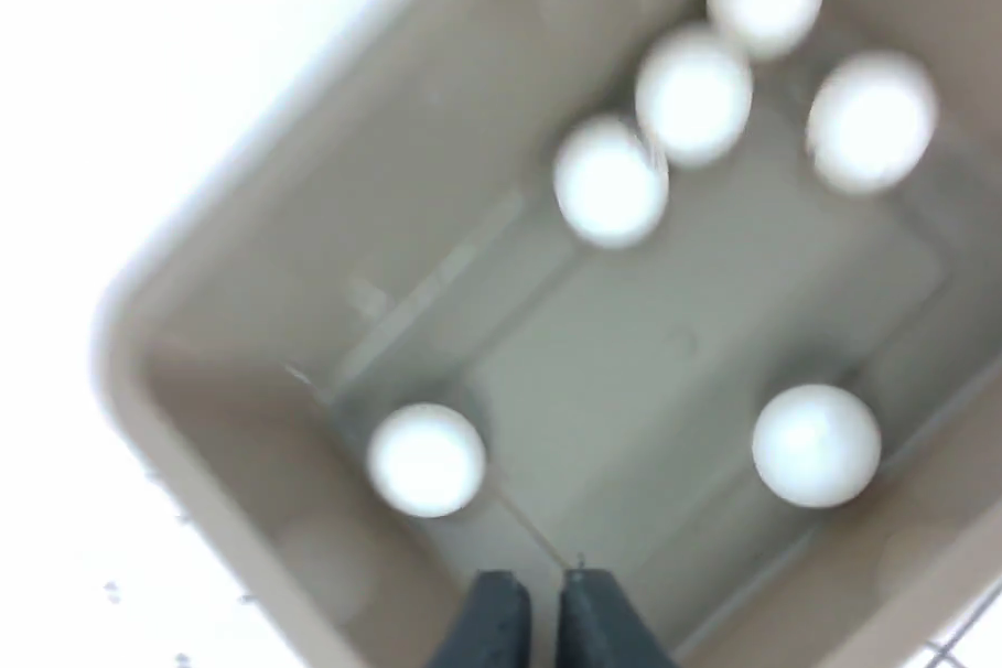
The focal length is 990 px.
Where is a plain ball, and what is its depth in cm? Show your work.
Position in the image: (816, 445)
Endpoints: (752, 446), (880, 446)
Size in pixels = 880 − 752 = 128 px
True size ≈ 3.7 cm
Distance from the camera = focal length × true size / size in pixels = 990 × 3.7 / 128 = 28.6 cm
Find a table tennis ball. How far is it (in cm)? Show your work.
Position in the image: (423, 448)
Endpoints: (367, 460), (485, 460)
Size in pixels = 485 − 367 = 118 px
True size ≈ 3.8 cm
Distance from the camera = focal length × true size / size in pixels = 990 × 3.8 / 118 = 31.9 cm
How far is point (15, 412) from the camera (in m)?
0.330
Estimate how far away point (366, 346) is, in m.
0.338
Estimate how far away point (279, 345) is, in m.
0.308
